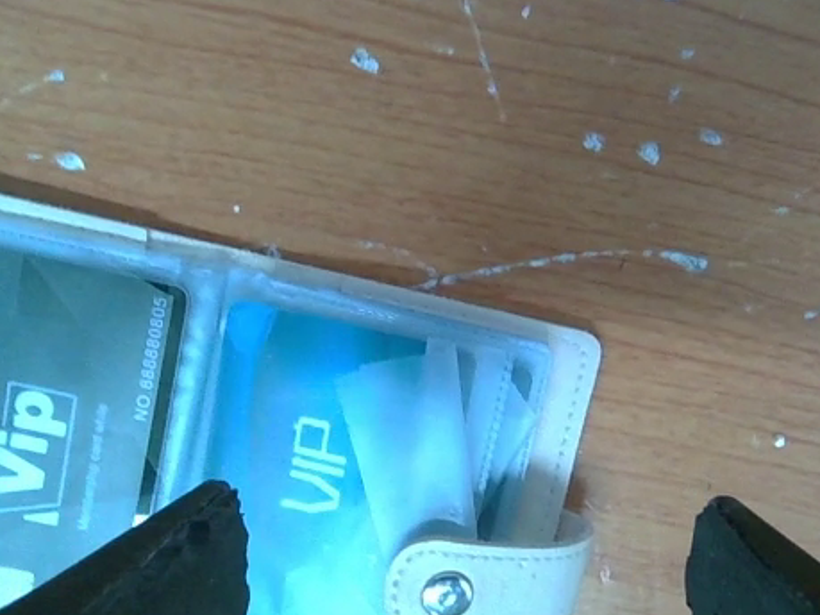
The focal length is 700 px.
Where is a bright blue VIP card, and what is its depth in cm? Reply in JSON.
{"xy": [313, 517], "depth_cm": 14.8}
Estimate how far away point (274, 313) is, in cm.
14.5
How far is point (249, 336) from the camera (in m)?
0.146
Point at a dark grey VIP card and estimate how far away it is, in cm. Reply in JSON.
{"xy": [45, 428], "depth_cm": 14.8}
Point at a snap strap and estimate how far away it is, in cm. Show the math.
Position in the image: (492, 585)
Endpoints: (383, 599), (583, 572)
Size in pixels = sqrt((583 - 383)^2 + (599 - 572)^2) = 202 px
Physical size: about 4.2 cm
Depth = focal length * physical size / size in pixels = 700 * 4.2 / 202 = 14.6 cm
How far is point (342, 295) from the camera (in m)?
0.147
